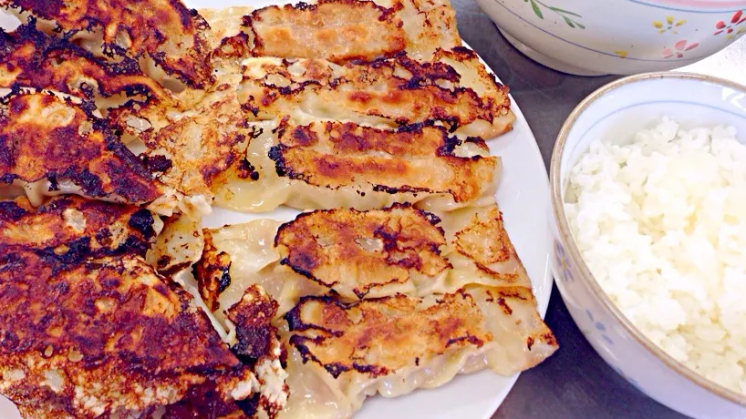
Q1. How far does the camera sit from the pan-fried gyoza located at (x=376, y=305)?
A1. Approximately 39.1 cm.

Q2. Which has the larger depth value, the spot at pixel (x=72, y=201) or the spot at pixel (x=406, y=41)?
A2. I'd go with the spot at pixel (x=406, y=41).

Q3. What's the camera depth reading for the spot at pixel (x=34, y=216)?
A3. Close to 37.9 cm.

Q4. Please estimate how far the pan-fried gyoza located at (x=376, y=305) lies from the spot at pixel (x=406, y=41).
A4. They're about 12.8 cm apart.

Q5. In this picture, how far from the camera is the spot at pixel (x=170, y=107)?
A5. Roughly 42.6 cm from the viewpoint.

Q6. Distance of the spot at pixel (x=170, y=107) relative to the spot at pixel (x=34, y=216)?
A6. Estimated: 7.1 cm.

